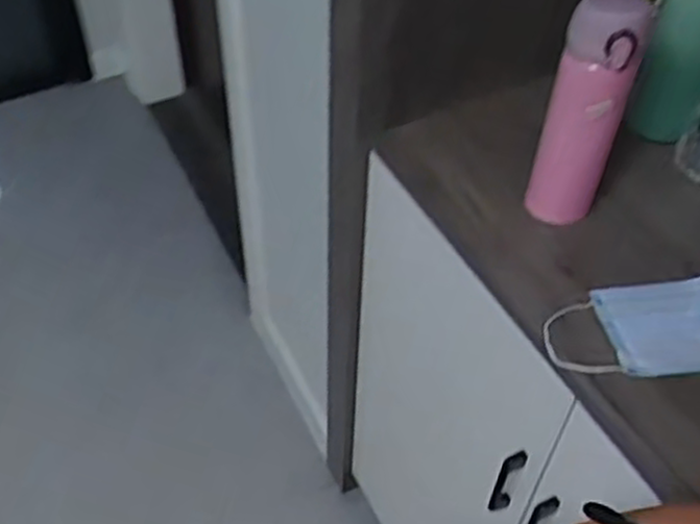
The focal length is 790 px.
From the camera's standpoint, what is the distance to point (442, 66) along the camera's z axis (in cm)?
111.3

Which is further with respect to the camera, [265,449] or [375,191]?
[265,449]

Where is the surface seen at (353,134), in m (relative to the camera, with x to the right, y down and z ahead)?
(0.000, -0.188, 1.202)

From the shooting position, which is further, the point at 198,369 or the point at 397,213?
the point at 198,369

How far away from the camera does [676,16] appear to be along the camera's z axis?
0.794 metres

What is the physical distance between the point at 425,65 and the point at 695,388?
23.17 inches

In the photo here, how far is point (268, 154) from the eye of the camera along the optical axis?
1452 millimetres

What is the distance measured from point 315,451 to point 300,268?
0.387 meters

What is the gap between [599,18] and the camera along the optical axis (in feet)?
2.169

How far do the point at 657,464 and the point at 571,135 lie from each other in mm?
292

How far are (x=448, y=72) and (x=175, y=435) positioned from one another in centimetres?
108.4

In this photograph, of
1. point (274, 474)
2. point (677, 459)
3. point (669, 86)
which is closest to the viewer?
point (677, 459)

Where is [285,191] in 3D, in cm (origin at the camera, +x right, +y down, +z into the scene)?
(-12.8, -13.5, 153.0)

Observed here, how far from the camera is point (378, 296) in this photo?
1.099 metres

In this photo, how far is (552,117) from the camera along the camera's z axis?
771mm

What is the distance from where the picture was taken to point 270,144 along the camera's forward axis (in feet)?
4.680

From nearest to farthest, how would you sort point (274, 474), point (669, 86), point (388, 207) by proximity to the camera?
point (669, 86), point (388, 207), point (274, 474)

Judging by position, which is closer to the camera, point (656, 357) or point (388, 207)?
point (656, 357)

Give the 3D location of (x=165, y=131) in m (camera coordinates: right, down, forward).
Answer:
(-0.615, -0.432, 2.589)

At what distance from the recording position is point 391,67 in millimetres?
1094

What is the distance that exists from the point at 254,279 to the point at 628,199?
1.013 m

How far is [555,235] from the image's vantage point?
2.614 ft

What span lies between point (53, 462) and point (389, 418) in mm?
975
